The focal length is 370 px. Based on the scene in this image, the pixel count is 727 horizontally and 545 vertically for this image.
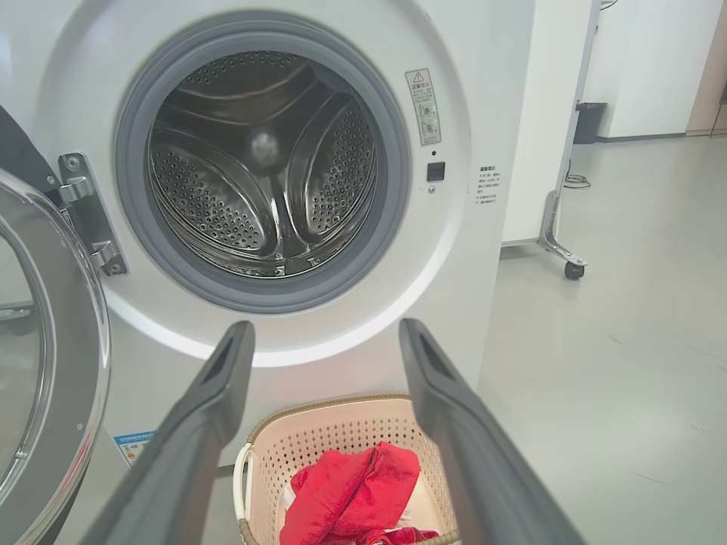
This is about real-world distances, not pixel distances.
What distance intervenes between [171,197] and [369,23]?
0.928ft

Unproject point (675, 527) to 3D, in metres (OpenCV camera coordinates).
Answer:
(0.503, 0.411, 0.601)

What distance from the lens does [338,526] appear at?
0.384 m

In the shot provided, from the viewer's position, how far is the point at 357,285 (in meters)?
0.511

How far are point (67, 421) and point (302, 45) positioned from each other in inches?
15.88

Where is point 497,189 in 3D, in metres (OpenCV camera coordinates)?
(0.162, -0.101, 0.475)

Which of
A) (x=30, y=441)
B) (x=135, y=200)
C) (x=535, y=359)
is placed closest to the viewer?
(x=30, y=441)

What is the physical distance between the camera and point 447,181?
0.468 meters

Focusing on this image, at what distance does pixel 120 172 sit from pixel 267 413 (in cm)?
37.7

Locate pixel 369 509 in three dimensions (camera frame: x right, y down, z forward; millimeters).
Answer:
(8, 264, 400)

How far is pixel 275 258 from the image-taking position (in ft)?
1.566

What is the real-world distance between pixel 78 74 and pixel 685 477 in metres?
1.086

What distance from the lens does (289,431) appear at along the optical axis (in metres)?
0.544

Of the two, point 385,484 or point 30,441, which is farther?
point 385,484

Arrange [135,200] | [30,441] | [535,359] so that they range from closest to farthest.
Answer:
[30,441]
[135,200]
[535,359]

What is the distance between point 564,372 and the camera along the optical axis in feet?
2.973

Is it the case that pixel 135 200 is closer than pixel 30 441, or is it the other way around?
pixel 30 441

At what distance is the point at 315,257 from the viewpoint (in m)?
0.485

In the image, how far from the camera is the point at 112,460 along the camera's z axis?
499 mm

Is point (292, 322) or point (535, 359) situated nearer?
point (292, 322)

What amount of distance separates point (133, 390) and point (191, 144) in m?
0.342

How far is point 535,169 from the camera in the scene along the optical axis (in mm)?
1151

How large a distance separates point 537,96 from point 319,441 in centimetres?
102.5
